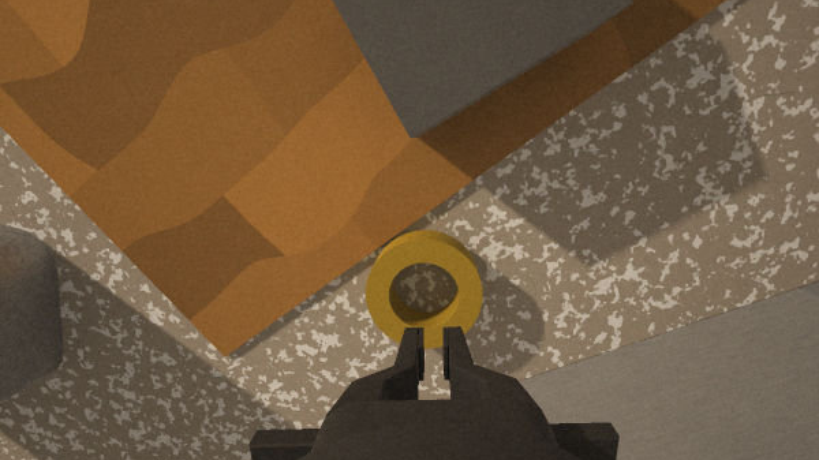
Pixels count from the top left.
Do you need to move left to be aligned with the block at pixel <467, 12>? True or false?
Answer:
false
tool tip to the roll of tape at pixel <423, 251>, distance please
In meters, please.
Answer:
approximately 0.045 meters
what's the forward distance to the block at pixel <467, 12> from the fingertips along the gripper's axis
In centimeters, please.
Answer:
approximately 1.0 centimeters
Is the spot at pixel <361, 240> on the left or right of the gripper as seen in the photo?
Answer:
left
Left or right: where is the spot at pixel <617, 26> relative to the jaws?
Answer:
right
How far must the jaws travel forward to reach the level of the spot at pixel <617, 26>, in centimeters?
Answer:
approximately 5.1 centimeters
